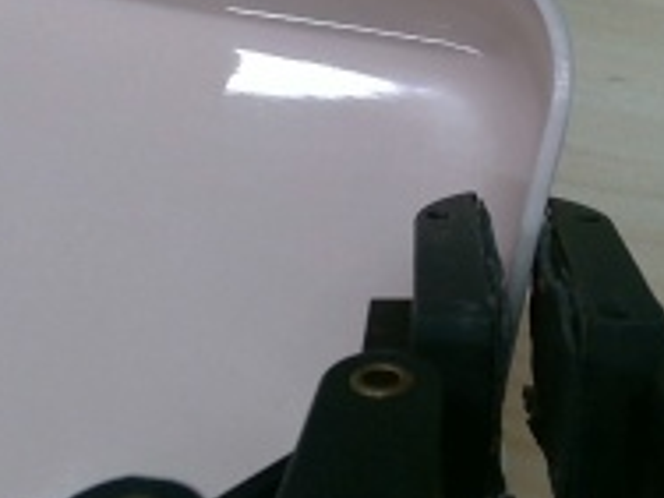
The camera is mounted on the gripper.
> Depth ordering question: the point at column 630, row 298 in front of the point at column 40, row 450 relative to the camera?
yes
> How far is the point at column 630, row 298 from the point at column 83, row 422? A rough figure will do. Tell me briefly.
Roughly 15 centimetres in a straight line.
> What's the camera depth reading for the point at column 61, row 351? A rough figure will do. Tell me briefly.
Maybe 20 centimetres.
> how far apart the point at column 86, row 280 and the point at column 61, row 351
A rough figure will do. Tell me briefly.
I'd say 2 centimetres.
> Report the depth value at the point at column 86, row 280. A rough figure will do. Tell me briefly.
The depth is 20 centimetres.
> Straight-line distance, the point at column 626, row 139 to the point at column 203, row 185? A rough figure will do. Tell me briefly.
I get 11 centimetres.
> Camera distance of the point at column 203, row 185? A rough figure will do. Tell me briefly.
About 19 centimetres.
